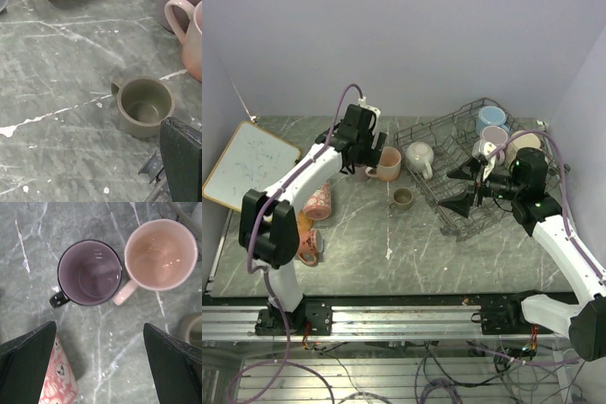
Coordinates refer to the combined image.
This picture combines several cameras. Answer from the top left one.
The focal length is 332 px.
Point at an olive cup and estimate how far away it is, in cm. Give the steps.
Pixel: (145, 104)
Endpoints: (139, 77), (152, 136)
Size in the image = sqrt((152 - 139)^2 + (136 - 77)^2) = 60 px
Actual size ≈ 7.2 cm
Distance from the camera = focal length * actual size / size in the image = 332 * 7.2 / 60 = 39.8 cm
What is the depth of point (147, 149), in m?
0.408
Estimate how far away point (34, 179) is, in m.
0.396
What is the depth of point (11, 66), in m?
0.484
